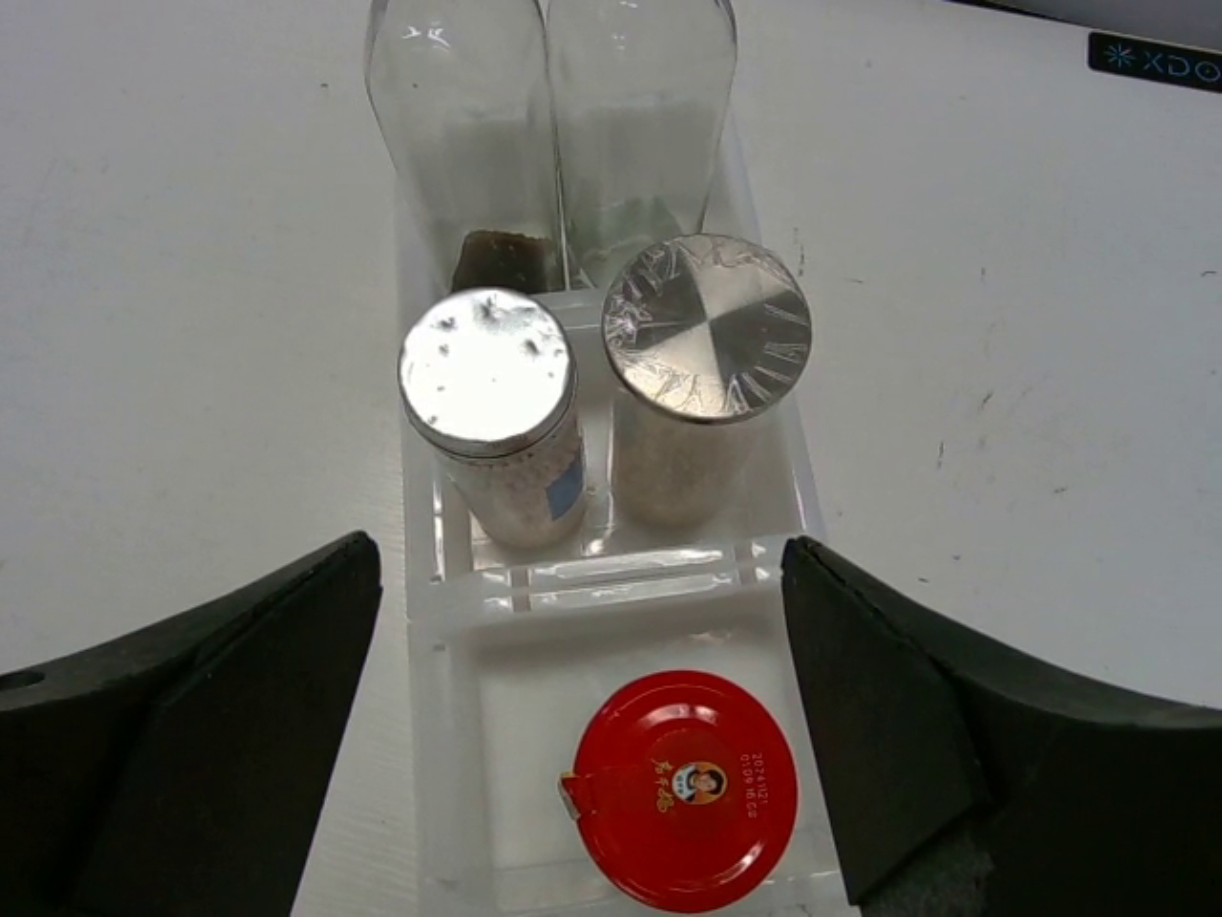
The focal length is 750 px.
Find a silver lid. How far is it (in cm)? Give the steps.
Location: (707, 316)
Edges: (604, 329), (810, 329)
Size in the image = 810 − 604 = 206 px
Actual size ≈ 6.7 cm
Distance = focal length × actual size / size in the image = 750 × 6.7 / 206 = 24.4 cm
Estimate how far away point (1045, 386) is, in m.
0.41
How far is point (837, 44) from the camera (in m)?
0.48
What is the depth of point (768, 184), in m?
0.45
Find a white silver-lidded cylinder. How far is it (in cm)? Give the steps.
Location: (485, 362)
Edges: (413, 426), (574, 412)
Size in the image = √((574 − 413)² + (426 − 412)²) = 162 px
Actual size ≈ 5.3 cm
Distance = focal length × actual size / size in the image = 750 × 5.3 / 162 = 24.5 cm
